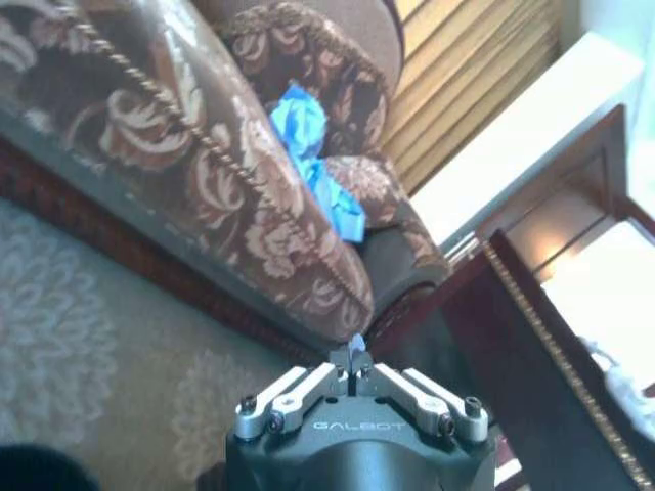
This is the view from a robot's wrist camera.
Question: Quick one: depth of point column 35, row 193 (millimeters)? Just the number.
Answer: 641

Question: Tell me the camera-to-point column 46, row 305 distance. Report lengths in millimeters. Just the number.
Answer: 688

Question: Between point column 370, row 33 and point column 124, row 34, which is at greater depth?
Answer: point column 370, row 33

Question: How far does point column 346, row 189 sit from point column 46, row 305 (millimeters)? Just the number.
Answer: 949

